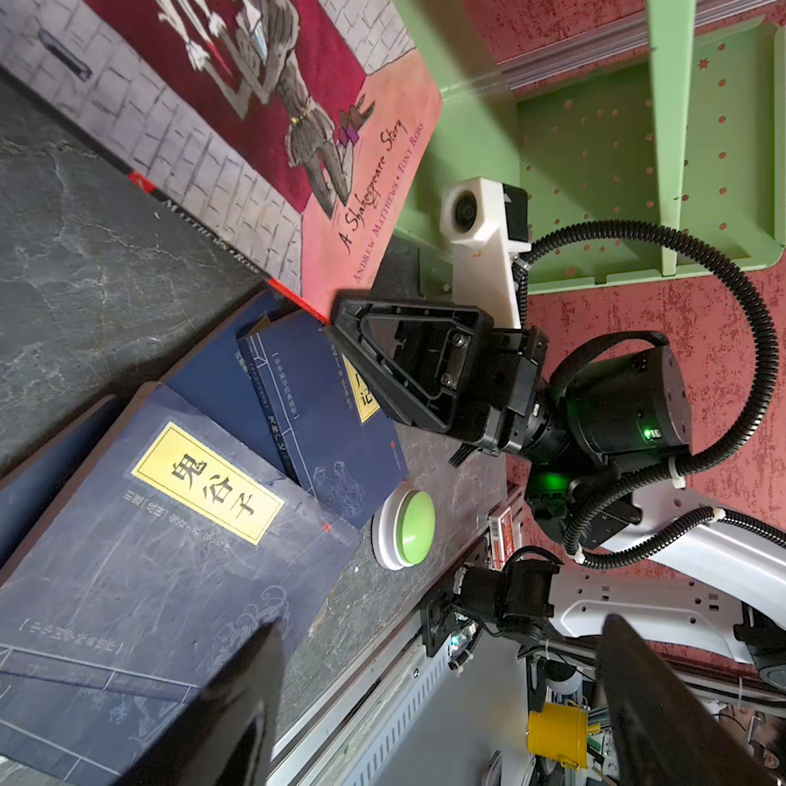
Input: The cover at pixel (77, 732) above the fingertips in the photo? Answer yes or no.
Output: no
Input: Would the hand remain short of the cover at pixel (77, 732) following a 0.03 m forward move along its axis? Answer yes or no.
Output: yes
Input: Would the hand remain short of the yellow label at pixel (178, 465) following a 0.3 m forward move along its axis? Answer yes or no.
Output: no
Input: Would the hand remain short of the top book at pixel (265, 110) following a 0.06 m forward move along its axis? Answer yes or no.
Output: yes
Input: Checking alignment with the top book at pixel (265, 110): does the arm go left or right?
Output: left
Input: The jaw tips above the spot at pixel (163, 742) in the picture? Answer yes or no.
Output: yes
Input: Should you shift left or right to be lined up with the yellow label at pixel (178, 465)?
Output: left
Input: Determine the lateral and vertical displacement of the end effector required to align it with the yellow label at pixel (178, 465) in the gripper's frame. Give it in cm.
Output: 14.4 cm left, then 5.6 cm down
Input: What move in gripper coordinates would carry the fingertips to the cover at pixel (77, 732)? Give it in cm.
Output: 17.7 cm left, then 14.8 cm down, then 5.9 cm forward
